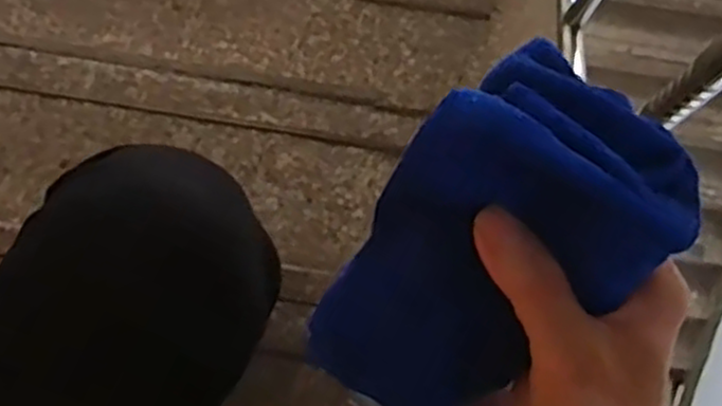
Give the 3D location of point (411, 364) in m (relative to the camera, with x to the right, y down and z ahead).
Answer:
(0.021, 0.066, 0.319)

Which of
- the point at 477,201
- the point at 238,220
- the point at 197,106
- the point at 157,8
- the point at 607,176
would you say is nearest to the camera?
the point at 607,176

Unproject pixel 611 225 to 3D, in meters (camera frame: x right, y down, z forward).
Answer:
(0.082, 0.008, 0.256)

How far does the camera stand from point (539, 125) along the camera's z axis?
24.6 centimetres

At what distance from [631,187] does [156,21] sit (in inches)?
46.10

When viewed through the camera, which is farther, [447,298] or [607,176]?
[447,298]

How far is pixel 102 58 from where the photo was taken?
115.0 centimetres

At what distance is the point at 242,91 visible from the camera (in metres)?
1.100

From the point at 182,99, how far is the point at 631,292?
0.906 meters

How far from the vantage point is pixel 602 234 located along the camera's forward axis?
0.260 meters

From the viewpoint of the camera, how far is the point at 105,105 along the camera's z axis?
110.3 centimetres

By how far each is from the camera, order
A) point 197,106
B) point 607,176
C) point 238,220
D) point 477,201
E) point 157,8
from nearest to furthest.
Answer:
point 607,176 → point 477,201 → point 238,220 → point 197,106 → point 157,8

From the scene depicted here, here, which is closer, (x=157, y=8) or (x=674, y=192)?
(x=674, y=192)

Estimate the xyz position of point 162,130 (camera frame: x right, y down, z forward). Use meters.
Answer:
(-0.269, -0.098, 1.089)

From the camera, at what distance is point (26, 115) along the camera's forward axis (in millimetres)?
1096

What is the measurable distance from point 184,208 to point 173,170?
0.029 m

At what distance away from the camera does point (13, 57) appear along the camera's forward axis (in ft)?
3.690

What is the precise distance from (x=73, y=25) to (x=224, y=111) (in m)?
0.410

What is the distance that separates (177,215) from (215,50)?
2.778ft

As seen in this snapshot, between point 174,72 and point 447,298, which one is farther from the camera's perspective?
point 174,72

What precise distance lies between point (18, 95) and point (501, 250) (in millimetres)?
990

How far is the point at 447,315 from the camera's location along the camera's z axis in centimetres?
30.0

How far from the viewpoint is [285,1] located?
1328 mm
